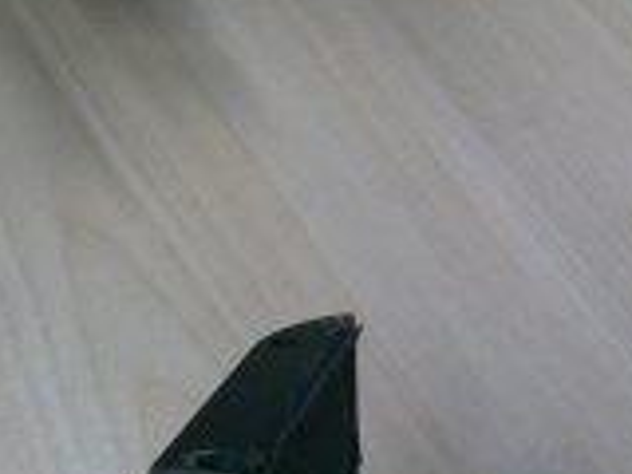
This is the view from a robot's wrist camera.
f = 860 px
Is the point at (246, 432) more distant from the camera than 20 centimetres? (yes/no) no
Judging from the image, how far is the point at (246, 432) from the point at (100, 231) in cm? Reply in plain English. Around 11.2 centimetres, point to point.
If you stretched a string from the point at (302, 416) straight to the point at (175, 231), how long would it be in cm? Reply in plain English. Roughly 10.2 centimetres.
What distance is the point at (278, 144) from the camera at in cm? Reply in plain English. About 18.6 centimetres.
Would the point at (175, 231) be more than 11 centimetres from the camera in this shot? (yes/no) yes
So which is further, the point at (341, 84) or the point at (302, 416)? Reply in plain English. The point at (341, 84) lies farther out.
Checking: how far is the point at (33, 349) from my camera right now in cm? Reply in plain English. That's 16.9 centimetres.
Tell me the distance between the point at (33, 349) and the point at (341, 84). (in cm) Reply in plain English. Around 8.1 centimetres, point to point.
